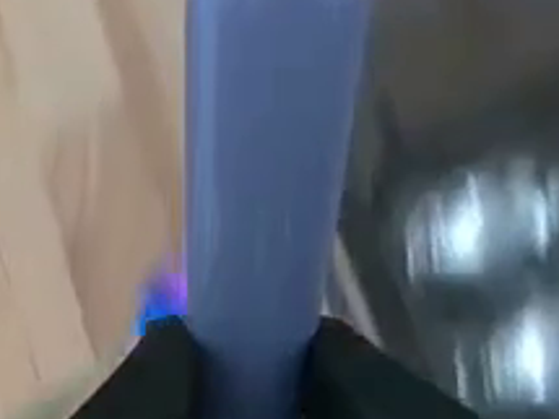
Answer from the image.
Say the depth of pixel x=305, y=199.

90 millimetres

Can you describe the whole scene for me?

It's a blurry close-up with a long blue-grey bar running down the middle, ending between dark shapes at the bottom edge. A pale, wood-like surface fills the left side, with a small patch of bright blue and purple low down. The right side is dark and shiny, with bright white reflections.

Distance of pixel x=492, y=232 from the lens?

269 millimetres

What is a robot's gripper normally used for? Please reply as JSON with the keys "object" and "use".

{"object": "gripper", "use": "grasping and holding objects"}

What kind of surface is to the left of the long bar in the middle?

A pale, wood-like surface is to the left of the bar.

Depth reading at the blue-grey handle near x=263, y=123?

85 millimetres

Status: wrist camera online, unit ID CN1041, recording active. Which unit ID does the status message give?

Unit ID CN1041

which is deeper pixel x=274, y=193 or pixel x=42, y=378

pixel x=42, y=378

